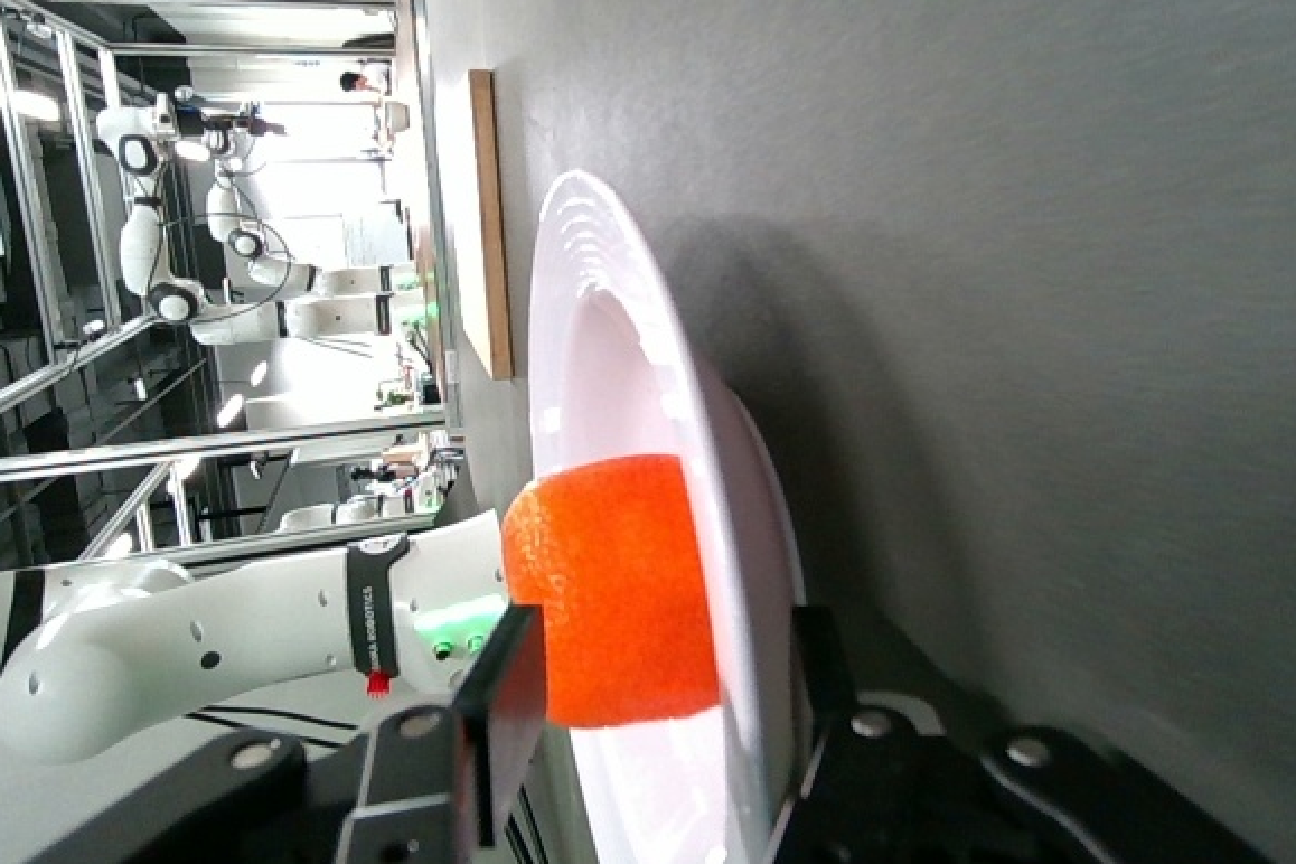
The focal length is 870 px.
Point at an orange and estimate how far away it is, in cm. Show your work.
Position in the image: (621, 580)
Edges: (586, 467), (629, 723)
Apparent span = √((629 − 586)² + (723 − 467)²) = 260 px
Actual span ≈ 5.7 cm
Distance from the camera = focal length × actual span / apparent span = 870 × 5.7 / 260 = 19.1 cm
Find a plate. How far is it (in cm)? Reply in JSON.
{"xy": [630, 381], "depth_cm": 26.4}
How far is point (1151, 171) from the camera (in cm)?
9.8
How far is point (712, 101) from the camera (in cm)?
22.1
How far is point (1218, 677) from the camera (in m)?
0.094
